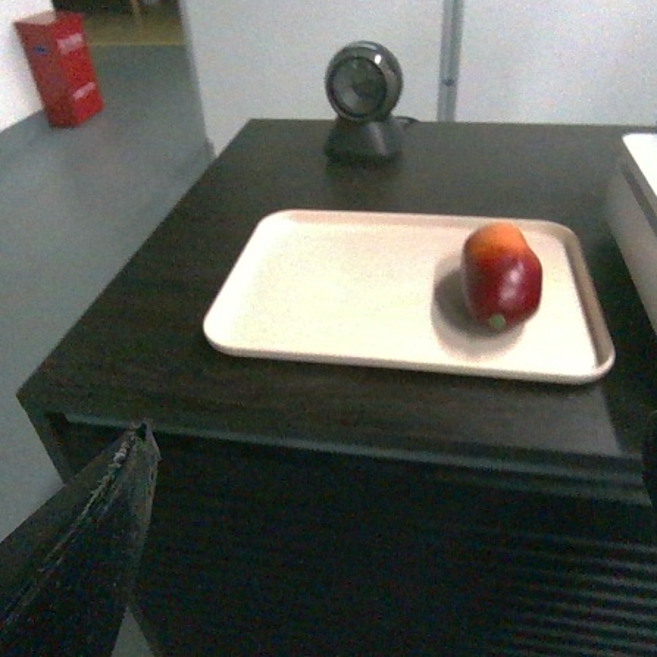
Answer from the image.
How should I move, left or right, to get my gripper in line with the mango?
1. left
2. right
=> 2
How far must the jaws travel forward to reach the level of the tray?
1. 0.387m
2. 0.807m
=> 1
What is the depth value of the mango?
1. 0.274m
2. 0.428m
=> 2
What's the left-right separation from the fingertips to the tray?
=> left: 0.008m
